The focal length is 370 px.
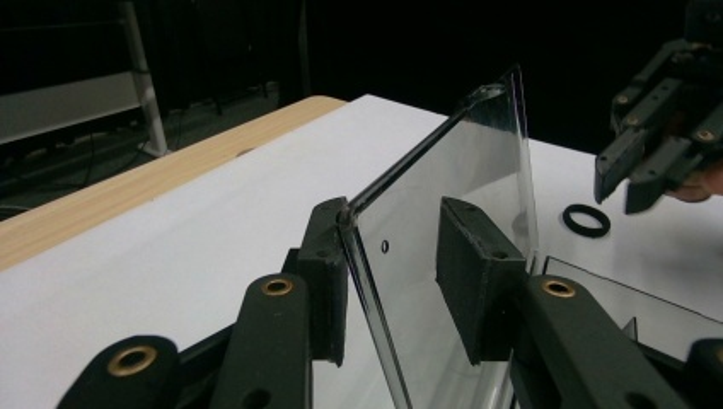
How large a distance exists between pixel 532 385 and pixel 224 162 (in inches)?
17.03

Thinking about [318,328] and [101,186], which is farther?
[101,186]

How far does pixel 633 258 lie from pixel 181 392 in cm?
38.3

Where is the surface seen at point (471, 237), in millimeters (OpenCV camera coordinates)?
(24, 7, 81)

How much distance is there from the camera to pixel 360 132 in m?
0.498

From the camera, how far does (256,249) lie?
0.968ft

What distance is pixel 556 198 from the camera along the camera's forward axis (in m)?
0.398

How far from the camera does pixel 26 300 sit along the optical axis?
0.779 ft

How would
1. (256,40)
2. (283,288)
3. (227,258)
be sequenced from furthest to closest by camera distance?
(256,40) → (227,258) → (283,288)

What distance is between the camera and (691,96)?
8.54 inches

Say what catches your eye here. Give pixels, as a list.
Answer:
- lid (410, 203)
- small black ring (587, 220)

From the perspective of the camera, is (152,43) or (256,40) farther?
(256,40)

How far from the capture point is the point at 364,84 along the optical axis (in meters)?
1.201

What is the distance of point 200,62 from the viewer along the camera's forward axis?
6.579 feet

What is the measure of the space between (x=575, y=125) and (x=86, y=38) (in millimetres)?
1619

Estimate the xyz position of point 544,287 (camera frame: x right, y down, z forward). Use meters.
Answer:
(0.034, 0.015, 0.068)

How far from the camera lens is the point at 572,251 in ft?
1.071

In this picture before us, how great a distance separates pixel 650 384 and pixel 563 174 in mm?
453
